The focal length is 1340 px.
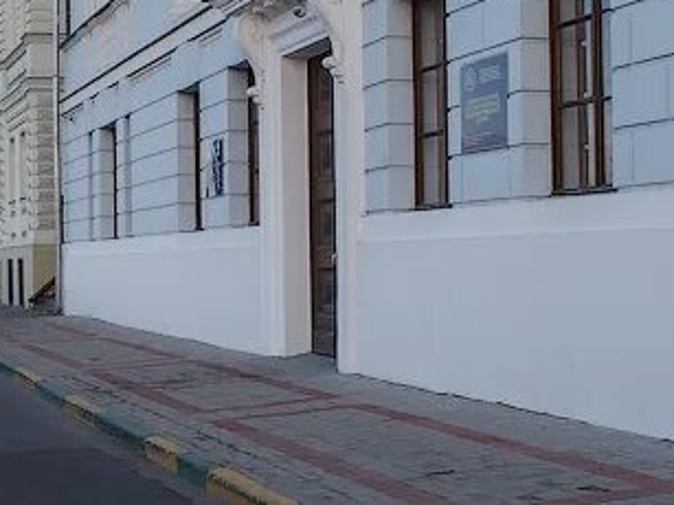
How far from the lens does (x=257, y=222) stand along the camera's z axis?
57.9 feet

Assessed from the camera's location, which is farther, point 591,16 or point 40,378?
point 40,378

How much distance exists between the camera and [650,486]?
25.8 ft

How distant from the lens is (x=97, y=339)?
20.9 metres

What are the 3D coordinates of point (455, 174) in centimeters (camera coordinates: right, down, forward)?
(105, -70, 1209)

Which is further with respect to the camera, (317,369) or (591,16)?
(317,369)

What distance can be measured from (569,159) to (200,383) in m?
5.20

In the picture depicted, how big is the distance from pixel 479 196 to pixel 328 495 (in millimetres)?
4265

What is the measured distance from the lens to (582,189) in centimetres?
1041

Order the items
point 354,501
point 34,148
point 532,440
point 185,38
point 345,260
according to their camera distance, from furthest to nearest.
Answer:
point 34,148 > point 185,38 > point 345,260 > point 532,440 > point 354,501

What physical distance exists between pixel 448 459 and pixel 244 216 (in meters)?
9.35

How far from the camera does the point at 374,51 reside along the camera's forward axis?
44.7 feet

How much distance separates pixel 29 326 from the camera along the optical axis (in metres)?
25.3

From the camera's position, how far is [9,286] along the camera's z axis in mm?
35159

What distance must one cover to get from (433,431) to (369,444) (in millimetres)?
653

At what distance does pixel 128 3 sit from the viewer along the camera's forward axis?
74.9 ft

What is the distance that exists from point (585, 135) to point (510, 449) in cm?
272

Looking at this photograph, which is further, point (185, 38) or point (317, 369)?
point (185, 38)

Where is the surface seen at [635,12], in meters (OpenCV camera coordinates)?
(2.07, -1.67, 9.48)

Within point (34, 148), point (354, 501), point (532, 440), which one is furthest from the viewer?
point (34, 148)

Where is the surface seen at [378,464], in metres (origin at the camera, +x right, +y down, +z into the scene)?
(0.28, 1.43, 9.04)

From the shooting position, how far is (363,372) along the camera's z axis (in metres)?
13.9

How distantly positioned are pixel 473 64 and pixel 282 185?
15.6 ft
